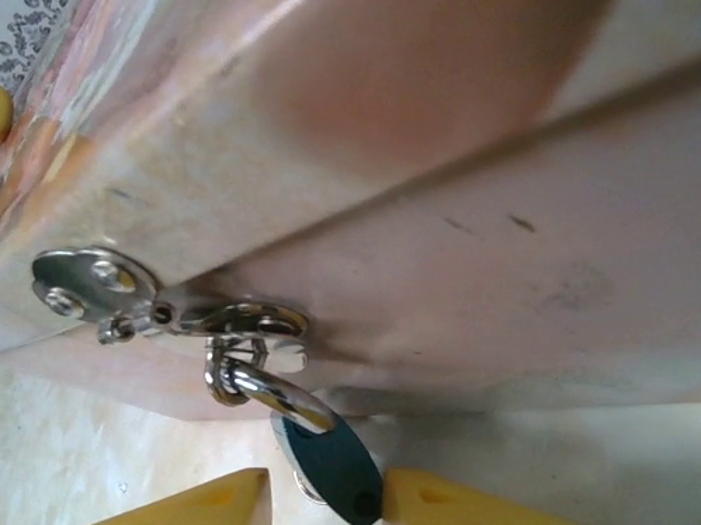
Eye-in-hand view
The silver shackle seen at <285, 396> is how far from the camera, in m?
0.083 m

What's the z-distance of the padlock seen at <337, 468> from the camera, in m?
0.099 m

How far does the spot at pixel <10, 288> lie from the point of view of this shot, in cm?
8.1 cm

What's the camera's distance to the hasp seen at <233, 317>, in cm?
8.2 cm

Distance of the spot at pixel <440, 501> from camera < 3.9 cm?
No

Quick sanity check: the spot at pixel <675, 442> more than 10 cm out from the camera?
No

